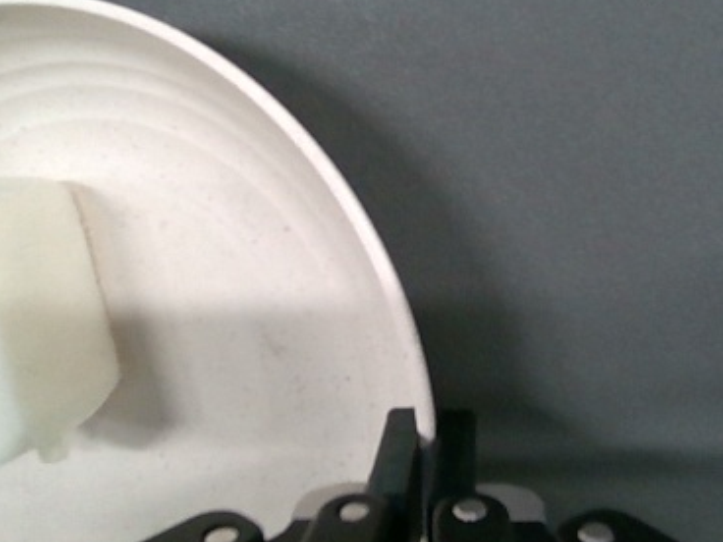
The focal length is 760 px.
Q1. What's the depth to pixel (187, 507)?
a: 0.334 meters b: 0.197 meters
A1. b

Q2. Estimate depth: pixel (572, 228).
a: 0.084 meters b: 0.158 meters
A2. b

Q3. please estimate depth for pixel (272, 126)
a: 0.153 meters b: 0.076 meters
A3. a

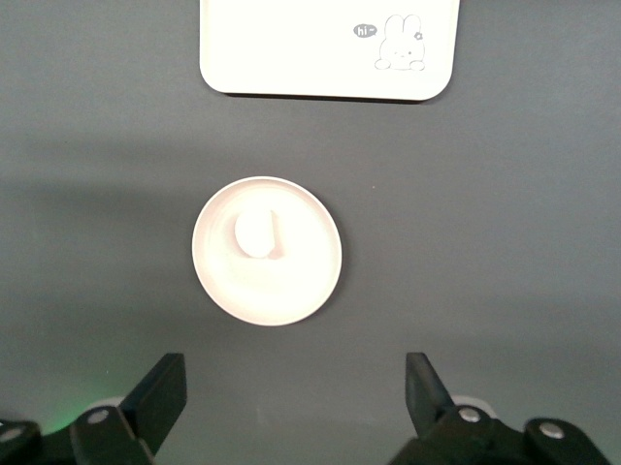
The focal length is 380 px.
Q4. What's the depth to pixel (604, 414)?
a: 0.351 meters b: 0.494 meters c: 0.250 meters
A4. b

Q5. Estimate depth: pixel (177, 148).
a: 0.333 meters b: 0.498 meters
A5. b

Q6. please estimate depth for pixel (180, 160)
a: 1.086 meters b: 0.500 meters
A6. b

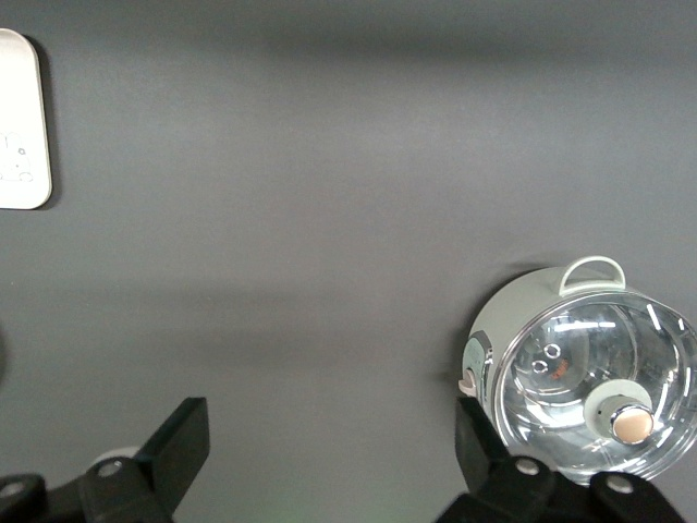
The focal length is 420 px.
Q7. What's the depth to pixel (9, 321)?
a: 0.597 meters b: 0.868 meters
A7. a

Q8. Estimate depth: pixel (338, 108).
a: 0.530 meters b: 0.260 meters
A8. a

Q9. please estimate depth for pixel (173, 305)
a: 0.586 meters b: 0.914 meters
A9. a

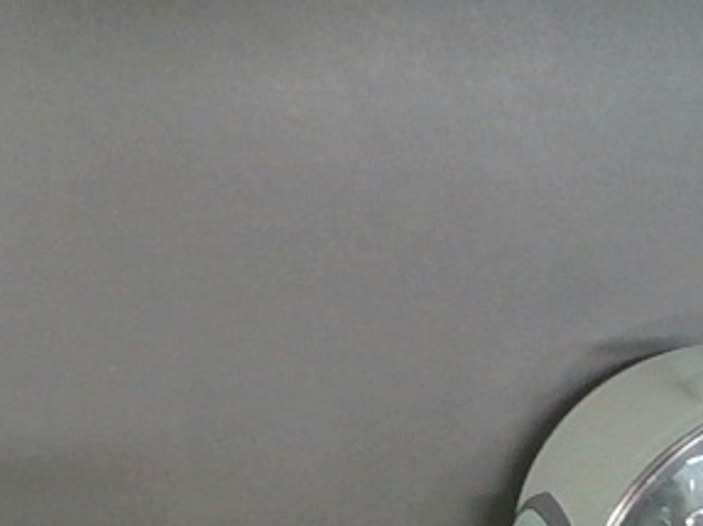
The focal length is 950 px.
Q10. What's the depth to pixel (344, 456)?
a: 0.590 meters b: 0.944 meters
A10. a

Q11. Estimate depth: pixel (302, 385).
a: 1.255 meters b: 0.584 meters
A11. b

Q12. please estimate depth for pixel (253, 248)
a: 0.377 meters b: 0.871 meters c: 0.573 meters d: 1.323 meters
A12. c

